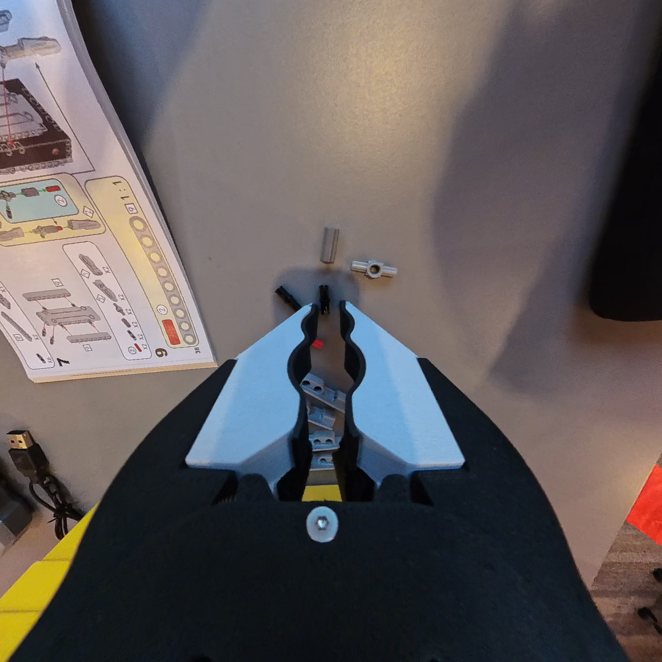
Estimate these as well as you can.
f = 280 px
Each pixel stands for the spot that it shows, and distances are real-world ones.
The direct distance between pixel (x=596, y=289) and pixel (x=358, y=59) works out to 0.151m.
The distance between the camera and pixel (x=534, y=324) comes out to 0.154m.
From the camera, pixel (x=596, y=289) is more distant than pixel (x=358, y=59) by 0.025m.
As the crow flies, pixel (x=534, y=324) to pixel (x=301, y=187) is 0.144m.
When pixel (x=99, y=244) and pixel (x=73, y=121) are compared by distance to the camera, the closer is pixel (x=73, y=121).
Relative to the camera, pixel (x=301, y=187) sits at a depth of 0.131m.
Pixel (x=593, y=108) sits 0.115m from the camera.
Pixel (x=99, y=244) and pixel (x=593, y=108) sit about 0.231m from each other.
